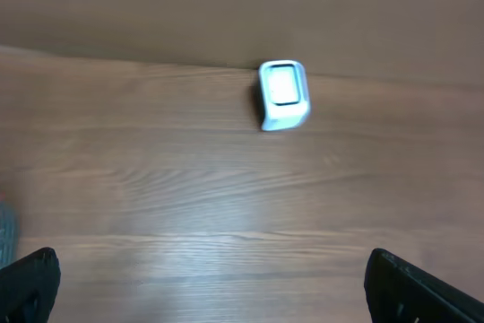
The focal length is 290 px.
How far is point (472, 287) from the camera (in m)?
0.568
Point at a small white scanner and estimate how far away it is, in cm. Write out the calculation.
Location: (282, 73)
Edge pixels: (283, 60), (286, 128)
Apparent size = sqrt((286 - 283)^2 + (128 - 60)^2) = 68 px
Real size: about 13.8 cm
Depth = focal length * real size / apparent size = 290 * 13.8 / 68 = 58.9 cm
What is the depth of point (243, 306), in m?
0.489
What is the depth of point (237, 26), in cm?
58.1
